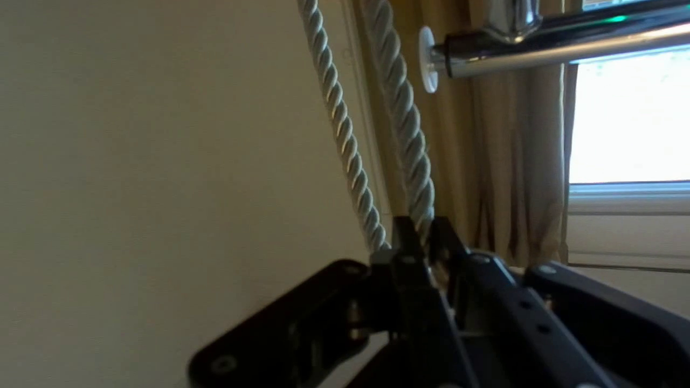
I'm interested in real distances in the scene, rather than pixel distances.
What's the distance between pixel (466, 259) and pixel (659, 318)?
Answer:
Approx. 0.050m
What depth would a depth sensor at the camera report for pixel (423, 214)?
Answer:
Approx. 0.159m
Camera-to-pixel (379, 265) range?
Answer:
Approx. 0.131m
please estimate depth for pixel (440, 347)
Answer:
Approx. 0.079m
From the camera, how far is pixel (492, 298)?
Answer:
Approx. 0.100m
